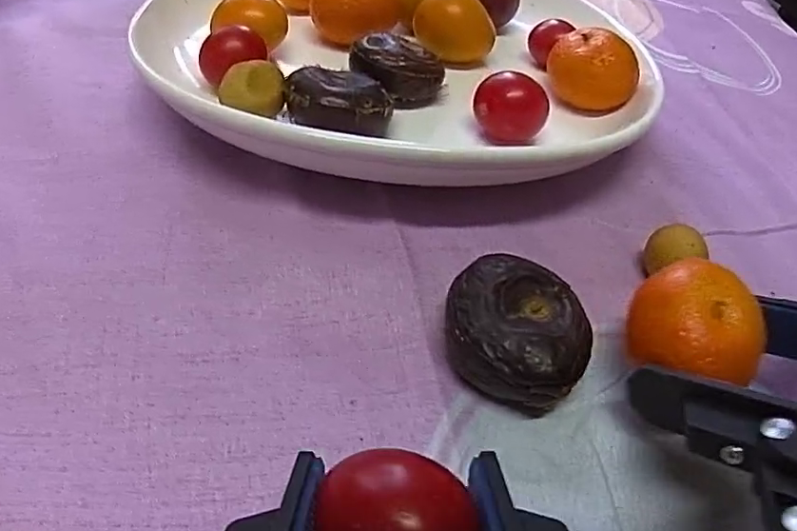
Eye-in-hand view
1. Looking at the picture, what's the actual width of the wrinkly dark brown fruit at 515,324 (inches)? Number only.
1.7
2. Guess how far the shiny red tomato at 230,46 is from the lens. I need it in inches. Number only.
8.4
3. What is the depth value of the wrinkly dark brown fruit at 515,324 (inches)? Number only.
6.1
